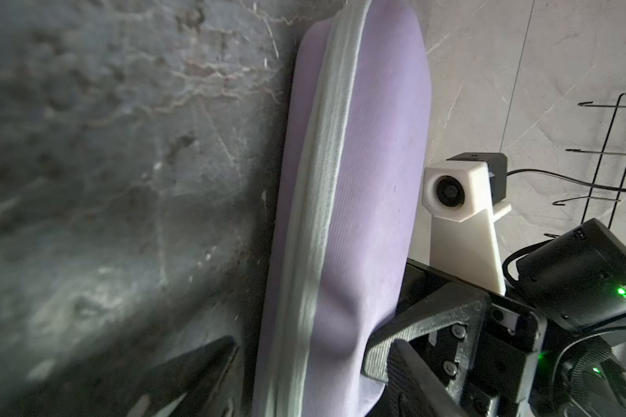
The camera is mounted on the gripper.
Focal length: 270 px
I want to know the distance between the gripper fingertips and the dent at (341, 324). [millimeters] 23 millimeters
